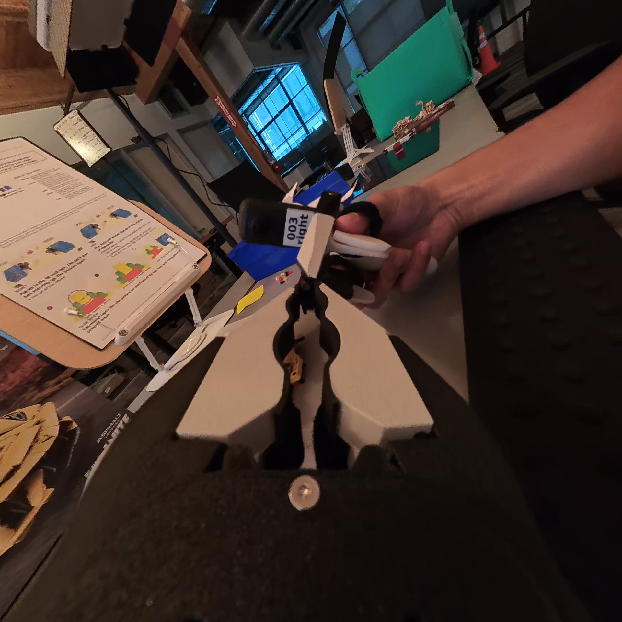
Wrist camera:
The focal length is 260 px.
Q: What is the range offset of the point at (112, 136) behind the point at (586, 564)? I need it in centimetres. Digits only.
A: 371.5
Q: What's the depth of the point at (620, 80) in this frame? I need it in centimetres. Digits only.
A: 20.7
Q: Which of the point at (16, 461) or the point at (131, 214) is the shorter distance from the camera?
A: point at (16, 461)
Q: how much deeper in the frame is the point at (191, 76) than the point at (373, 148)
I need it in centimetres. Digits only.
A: 339.2
